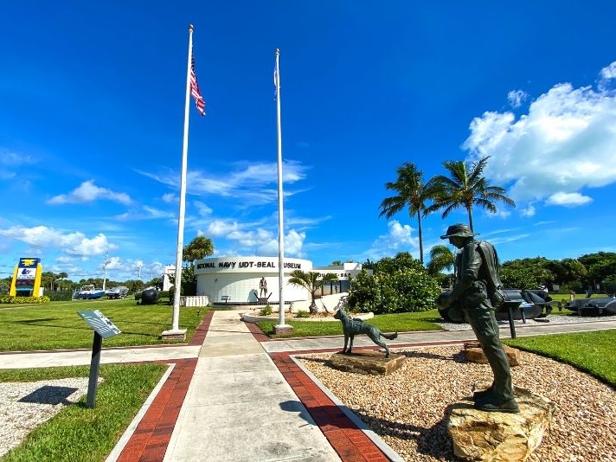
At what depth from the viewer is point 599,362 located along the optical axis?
700 centimetres

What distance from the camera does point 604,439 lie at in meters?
3.88

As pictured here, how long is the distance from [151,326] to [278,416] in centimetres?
1222

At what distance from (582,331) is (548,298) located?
826 centimetres

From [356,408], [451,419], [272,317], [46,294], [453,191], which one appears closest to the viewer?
[451,419]

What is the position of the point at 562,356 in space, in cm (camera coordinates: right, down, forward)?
(554, 272, 758)

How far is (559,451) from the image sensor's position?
3.62 meters

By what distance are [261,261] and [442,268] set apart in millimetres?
16680

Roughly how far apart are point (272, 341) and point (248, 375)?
432cm

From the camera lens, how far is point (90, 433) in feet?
13.7

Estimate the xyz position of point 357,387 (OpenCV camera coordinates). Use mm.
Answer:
(853, 2670, 5971)

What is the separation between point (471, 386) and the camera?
581cm

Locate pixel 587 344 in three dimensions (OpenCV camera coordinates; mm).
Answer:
(7340, 2987, 9130)

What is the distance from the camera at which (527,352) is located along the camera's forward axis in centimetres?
844

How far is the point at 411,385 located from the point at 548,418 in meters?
2.49

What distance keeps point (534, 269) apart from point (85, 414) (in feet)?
116

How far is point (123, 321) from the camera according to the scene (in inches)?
684

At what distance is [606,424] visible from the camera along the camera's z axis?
14.0 feet

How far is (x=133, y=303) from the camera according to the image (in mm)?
35092

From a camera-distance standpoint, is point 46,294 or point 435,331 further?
point 46,294

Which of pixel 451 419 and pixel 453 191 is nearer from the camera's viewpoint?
pixel 451 419

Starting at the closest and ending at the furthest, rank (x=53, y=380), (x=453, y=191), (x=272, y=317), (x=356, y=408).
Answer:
1. (x=356, y=408)
2. (x=53, y=380)
3. (x=272, y=317)
4. (x=453, y=191)

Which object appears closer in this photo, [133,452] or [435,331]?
[133,452]
